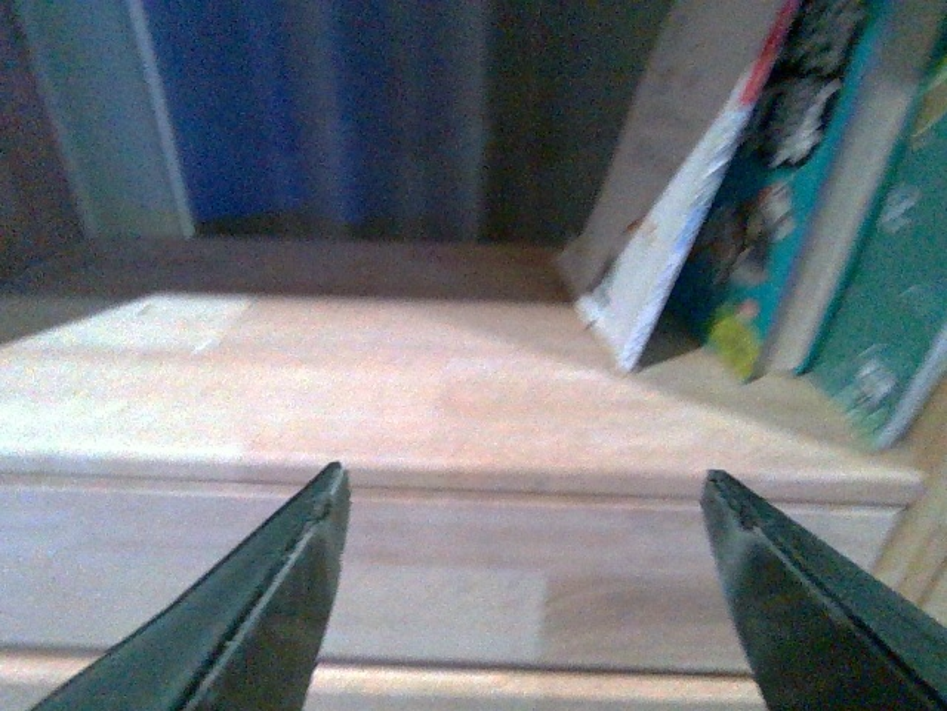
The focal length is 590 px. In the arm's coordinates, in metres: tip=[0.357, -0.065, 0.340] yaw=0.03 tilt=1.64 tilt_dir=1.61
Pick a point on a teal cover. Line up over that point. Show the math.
Teal cover: pixel (888, 296)
Where the gripper would land: below the picture
Gap right in the picture ≈ 0.191 m
Gap up in the picture ≈ 0.181 m
Picture right, in the arm's axes = (cos(yaw), sin(yaw)) = (cos(0.03), sin(0.03)) = (1.000, 0.030)
Picture up, in the arm's axes = (-sin(yaw), cos(yaw)) = (-0.030, 1.000)
Move = gap right · picture right + gap up · picture up = 0.191 · (1.000, 0.030) + 0.181 · (-0.030, 1.000) = (0.186, 0.187) m
New position = tip + move = (0.357, -0.065) + (0.186, 0.187) = (0.543, 0.122) m
Length of the move = √(0.186² + 0.187²) = 0.264 m
Already lined up (within 0.02 m)? 0.264 ≥ 0.02, so no
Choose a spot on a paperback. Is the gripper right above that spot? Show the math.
Paperback: pixel (684, 194)
Where the gripper would land: below the picture
Gap right in the picture ≈ 0.100 m
Gap up in the picture ≈ 0.227 m
Picture right, in the arm's axes = (cos(yaw), sin(yaw)) = (cos(0.03), sin(0.03)) = (1.000, 0.030)
Picture up, in the arm's axes = (-sin(yaw), cos(yaw)) = (-0.030, 1.000)
Move = gap right · picture right + gap up · picture up = 0.100 · (1.000, 0.030) + 0.227 · (-0.030, 1.000) = (0.093, 0.230) m
New position = tip + move = (0.357, -0.065) + (0.093, 0.230) = (0.450, 0.165) m
Length of the move = √(0.093² + 0.230²) = 0.248 m
Lined up (within 0.02 m)? 0.248 ≥ 0.02, so no
